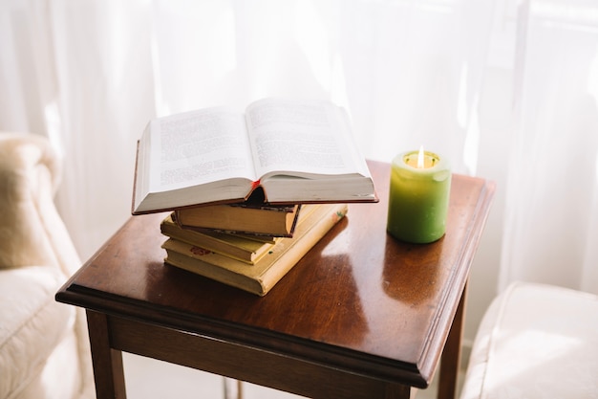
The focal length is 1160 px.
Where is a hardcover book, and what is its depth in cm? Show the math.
Location: (250, 158)
Opposite edges: (136, 164), (359, 152)
Size in pixels = sqrt((359 - 136)^2 + (164 - 152)^2) = 223 px
Actual size: about 25.4 cm
Depth = focal length * actual size / size in pixels = 1160 * 25.4 / 223 = 132.1 cm
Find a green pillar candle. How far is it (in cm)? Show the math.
Location: (418, 196)
Opposite edges: (415, 242), (422, 147)
Size in pixels = sqrt((422 - 415)^2 + (242 - 147)^2) = 95 px
Actual size: about 11.3 cm
Depth = focal length * actual size / size in pixels = 1160 * 11.3 / 95 = 138.0 cm
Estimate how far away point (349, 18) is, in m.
1.752
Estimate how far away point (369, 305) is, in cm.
129.5
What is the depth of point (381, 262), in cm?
137.3
